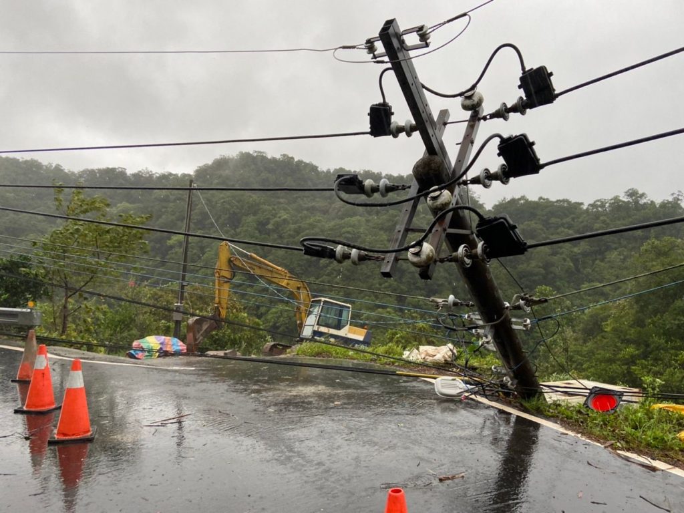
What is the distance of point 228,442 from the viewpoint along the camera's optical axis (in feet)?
16.1

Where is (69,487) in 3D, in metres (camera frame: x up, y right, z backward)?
(-1.84, -2.16, -3.69)

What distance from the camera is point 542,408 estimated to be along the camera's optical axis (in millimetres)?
6875

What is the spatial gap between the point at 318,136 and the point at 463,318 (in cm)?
337

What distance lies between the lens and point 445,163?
5.00 meters

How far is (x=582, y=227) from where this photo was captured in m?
50.5

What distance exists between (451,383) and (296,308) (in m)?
12.9

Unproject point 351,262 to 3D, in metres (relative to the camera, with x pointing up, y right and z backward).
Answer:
(-0.06, 0.10, -4.73)

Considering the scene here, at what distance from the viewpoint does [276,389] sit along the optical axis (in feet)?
25.8

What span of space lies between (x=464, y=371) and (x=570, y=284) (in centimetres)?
4279

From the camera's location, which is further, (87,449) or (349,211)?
(349,211)

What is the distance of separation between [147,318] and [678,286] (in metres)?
33.6

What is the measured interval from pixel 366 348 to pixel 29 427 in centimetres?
1426

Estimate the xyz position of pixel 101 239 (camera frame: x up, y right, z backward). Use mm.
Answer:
(664, -9385, -18062)

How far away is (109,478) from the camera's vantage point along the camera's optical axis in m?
3.87

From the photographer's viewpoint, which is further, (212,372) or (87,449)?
(212,372)

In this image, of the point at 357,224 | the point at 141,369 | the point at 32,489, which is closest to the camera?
the point at 32,489

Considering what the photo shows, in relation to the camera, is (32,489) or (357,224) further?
(357,224)

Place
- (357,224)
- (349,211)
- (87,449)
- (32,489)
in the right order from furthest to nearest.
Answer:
(349,211) → (357,224) → (87,449) → (32,489)

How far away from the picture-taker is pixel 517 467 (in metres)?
4.64

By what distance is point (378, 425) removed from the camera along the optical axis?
5.82m

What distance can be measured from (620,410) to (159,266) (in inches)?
1623

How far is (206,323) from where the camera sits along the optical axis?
17.8 m
